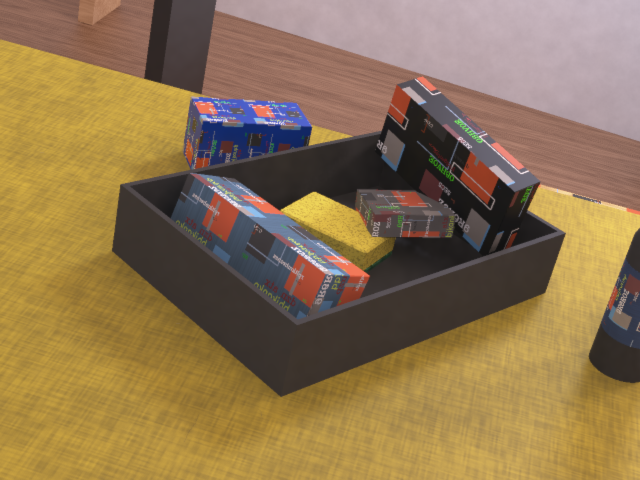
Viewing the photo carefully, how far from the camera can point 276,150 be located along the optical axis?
1.32 m

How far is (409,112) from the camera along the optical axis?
1224mm

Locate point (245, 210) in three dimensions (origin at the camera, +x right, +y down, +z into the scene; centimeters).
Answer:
(-7.0, -2.8, 107.2)

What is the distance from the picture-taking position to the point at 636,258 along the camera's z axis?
106.3 cm

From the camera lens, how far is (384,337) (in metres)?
1.05

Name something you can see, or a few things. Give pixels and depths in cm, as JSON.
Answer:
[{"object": "box", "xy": [456, 165], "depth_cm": 119.1}]

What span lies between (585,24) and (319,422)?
298.8cm

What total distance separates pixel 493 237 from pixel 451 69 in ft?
9.18

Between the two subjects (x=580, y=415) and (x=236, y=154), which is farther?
(x=236, y=154)

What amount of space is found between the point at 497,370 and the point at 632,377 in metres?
0.14

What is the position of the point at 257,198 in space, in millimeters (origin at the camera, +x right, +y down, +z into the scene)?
(-61, -41, 1127)

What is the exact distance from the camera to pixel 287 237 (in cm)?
104.8

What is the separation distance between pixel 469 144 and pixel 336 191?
0.667 ft

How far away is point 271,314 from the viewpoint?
0.97 meters

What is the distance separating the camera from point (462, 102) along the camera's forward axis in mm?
3786

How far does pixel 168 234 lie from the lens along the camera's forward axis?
105.6 cm

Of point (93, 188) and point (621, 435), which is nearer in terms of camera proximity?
point (621, 435)

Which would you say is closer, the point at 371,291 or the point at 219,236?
the point at 219,236
